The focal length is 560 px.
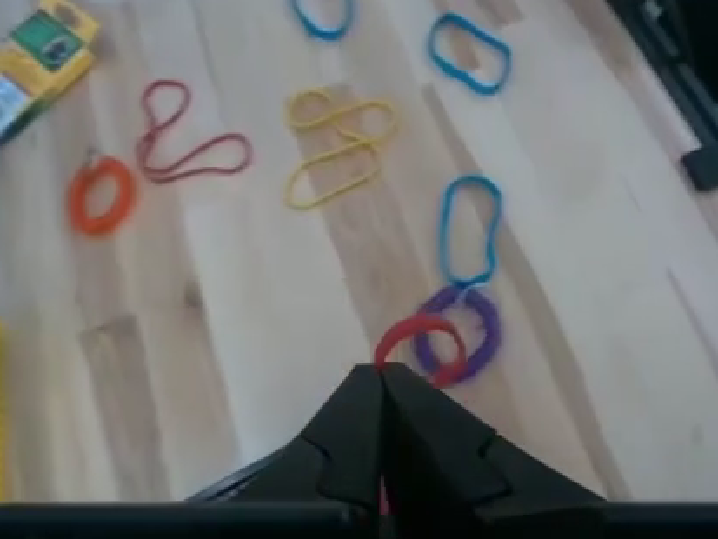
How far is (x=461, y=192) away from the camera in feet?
1.176

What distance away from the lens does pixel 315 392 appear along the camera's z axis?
32.0cm

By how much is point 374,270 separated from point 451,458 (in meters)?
0.277

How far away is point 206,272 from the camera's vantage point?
1.157ft

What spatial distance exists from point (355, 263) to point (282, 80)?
15.0cm

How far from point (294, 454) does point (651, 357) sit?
0.299 metres

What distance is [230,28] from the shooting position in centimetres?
42.3

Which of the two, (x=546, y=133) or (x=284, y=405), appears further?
(x=546, y=133)

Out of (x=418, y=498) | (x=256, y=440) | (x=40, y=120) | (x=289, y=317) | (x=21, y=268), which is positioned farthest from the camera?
(x=40, y=120)

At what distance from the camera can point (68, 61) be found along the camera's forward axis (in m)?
0.409

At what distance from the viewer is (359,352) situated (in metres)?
0.327

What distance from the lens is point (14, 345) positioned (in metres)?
0.344

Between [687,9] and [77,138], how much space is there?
0.419 metres

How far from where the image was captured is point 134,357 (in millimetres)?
335

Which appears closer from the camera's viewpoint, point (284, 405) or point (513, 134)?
point (284, 405)

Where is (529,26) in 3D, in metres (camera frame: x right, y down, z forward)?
(0.117, -0.168, 0.400)

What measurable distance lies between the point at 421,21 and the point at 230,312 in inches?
9.71

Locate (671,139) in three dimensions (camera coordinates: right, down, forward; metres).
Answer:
(0.194, -0.080, 0.360)

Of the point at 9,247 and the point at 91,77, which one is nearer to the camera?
the point at 9,247

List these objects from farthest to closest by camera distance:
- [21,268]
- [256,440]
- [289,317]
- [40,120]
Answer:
[40,120] > [21,268] > [289,317] > [256,440]

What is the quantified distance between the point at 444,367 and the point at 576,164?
0.154m

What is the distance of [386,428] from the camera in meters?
0.085

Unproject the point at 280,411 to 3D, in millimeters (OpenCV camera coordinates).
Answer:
(-45, 81, 318)
